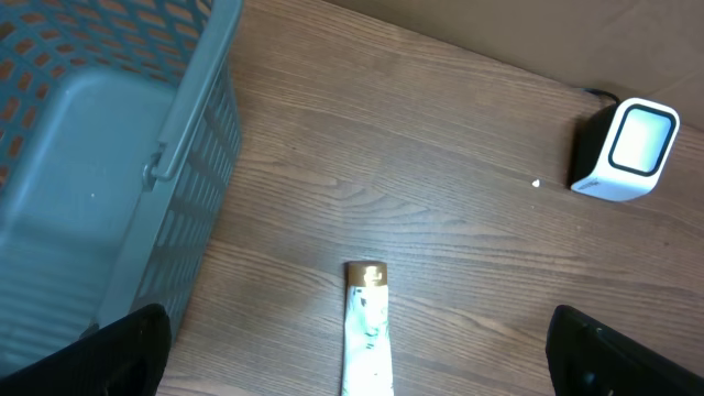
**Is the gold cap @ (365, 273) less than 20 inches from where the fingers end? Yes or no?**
yes

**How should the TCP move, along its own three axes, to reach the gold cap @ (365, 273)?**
right: 0.6 inches, down: 7.8 inches, forward: 10.9 inches

